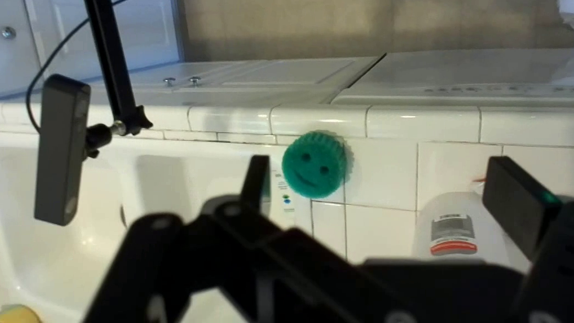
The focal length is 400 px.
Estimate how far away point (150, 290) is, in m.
0.085
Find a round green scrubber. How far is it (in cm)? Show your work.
Location: (313, 165)
Endpoints: (290, 187), (344, 141)
Size in pixels = √((344 − 290)² + (187 − 141)²) = 71 px
Actual size ≈ 11.0 cm
Depth = focal length × actual size ÷ size in pixels = 400 × 11.0 ÷ 71 = 62.0 cm
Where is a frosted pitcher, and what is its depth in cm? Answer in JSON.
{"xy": [463, 235], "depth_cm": 47.6}
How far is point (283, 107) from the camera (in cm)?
67.6
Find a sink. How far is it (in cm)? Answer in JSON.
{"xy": [50, 252], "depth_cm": 114.8}
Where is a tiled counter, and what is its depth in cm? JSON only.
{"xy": [380, 174], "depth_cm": 62.5}
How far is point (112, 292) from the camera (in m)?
0.085
